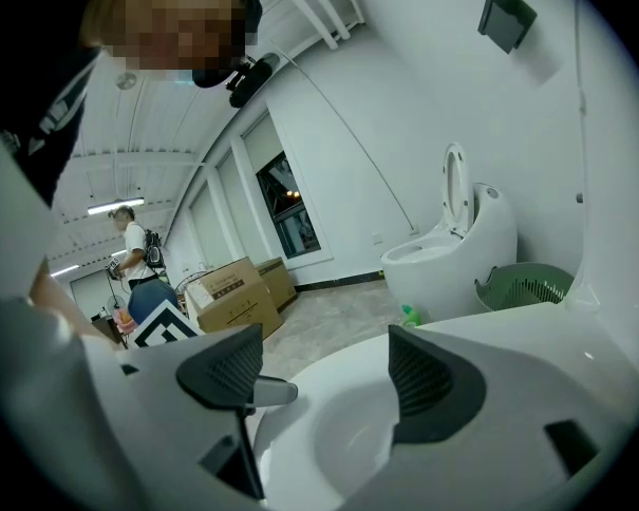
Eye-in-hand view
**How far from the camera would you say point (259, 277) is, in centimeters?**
129.5 centimeters

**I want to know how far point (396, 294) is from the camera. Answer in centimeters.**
73.9 centimeters

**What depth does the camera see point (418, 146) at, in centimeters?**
102.8 centimeters

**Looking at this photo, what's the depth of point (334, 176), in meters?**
1.480 meters

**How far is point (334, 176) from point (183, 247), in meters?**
5.284 meters

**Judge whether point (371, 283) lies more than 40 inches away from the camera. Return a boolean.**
True

